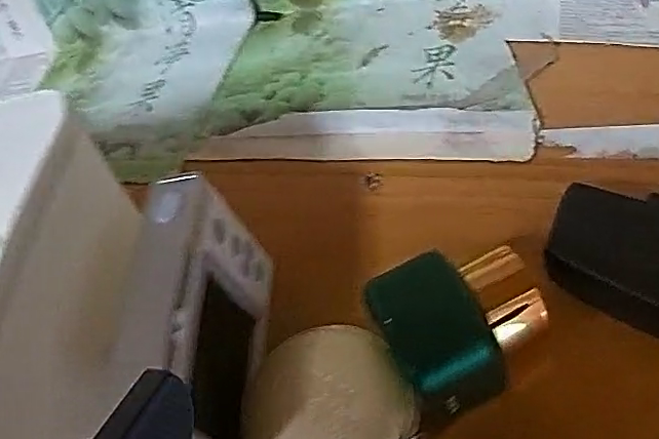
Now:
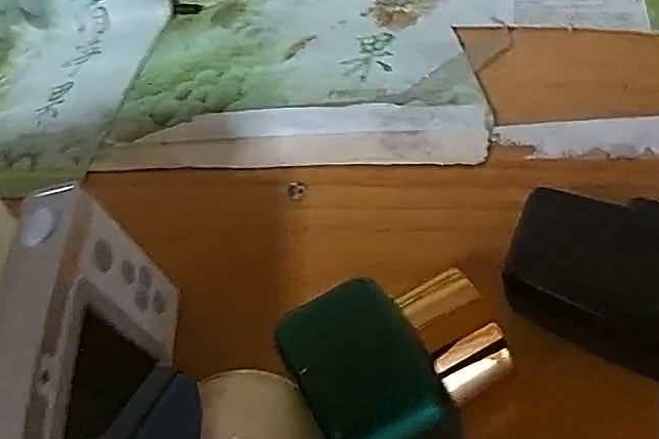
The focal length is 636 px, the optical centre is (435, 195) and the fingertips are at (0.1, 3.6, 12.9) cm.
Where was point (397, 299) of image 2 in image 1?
[460, 268]
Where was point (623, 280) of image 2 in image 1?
[638, 257]
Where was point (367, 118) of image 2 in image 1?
[433, 120]
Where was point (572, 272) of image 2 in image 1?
[598, 252]
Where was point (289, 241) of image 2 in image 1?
[367, 222]
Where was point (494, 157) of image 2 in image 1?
[539, 155]
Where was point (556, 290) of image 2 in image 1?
[585, 266]
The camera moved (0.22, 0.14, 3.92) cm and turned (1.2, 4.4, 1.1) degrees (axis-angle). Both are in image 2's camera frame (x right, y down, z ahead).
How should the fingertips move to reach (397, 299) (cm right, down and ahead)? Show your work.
Same point in image 1: (460, 268)
Lens distortion: small
Without the rotation = (460, 268) rotated by (-1.2, -4.4, -1.1) degrees = (413, 281)
Shift in y = 281 − 299 = -18 px
Pixels from centre = 281 − 195 = 86 px
Depth = (focal length × move down − pixels from centre × move ahead) ÷ shift = (636 × 0.14 − 86 × 3.92) ÷ (-18) = (89.04 − 337.12) ÷ (-18) = -248.08 ÷ (-18) = 13.8 cm
Right of the camera = (x − centre x) × depth ÷ focal length = (397 − 435) × 13.8 ÷ 636 = -0.8 cm
Down from the camera = (y − centre y) × depth ÷ focal length = (299 − 195) × 13.8 ÷ 636 = 2.3 cm
From the fingertips = (right, down, depth) − fingertips = (-0.8, 2.3, 13.8) − (0.1, 3.6, 12.9) = (-0.9, -1.3, 0.9) cm
Between the fingers? maybe
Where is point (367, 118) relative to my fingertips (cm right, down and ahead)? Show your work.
Same point in image 1: (433, 120)
Lens distortion: small
Without the rotation = (433, 120) rotated by (-1.2, -4.4, -1.1) degrees = (383, 134)
Shift in x = 383 − 367 = 16 px
Pixels from centre = 383 − 435 = -52 px
Depth = (focal length × move right − pixels from centre × move ahead) ÷ shift = (636 × 0.22 − (-52) × 3.92) ÷ 16 = (139.92 − (-203.84)) ÷ 16 = 343.76 ÷ 16 = 21.5 cm
Right of the camera = (x − centre x) × depth ÷ focal length = (367 − 435) × 21.5 ÷ 636 = -2.3 cm
Down from the camera = (y − centre y) × depth ÷ focal length = (118 − 195) × 21.5 ÷ 636 = -2.6 cm
From the fingertips = (right, down, depth) − fingertips = (-2.3, -2.6, 21.5) − (0.1, 3.6, 12.9) = (-2.4, -6.2, 8.6) cm
Between the fingers? no
